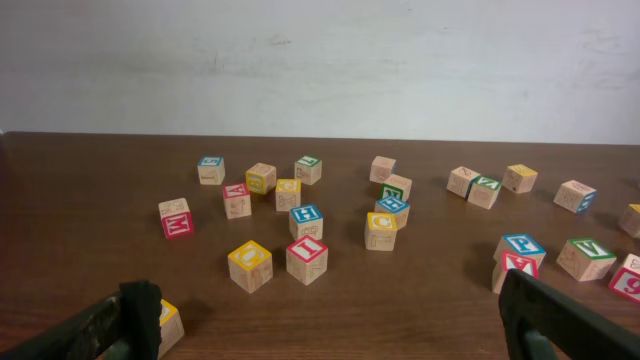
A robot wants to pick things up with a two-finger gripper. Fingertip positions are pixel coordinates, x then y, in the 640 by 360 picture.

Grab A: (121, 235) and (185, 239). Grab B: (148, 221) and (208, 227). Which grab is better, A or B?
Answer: B

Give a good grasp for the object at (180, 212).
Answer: [[153, 230], [200, 218]]

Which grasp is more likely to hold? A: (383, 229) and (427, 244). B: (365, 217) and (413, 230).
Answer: B

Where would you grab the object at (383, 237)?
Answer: [[364, 222], [403, 235]]

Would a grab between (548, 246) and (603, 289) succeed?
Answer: Yes

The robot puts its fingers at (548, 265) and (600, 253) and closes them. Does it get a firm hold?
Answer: Yes

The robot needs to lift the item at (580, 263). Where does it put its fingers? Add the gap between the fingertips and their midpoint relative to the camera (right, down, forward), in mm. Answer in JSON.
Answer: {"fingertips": [[560, 247], [597, 286]], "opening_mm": 57, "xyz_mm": [276, 90, 343]}

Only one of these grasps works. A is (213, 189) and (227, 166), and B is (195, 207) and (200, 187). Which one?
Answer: A

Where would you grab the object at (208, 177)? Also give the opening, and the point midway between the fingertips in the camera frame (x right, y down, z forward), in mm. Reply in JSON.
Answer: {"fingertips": [[194, 169], [229, 185]], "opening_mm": 79, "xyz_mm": [-161, -6, 481]}

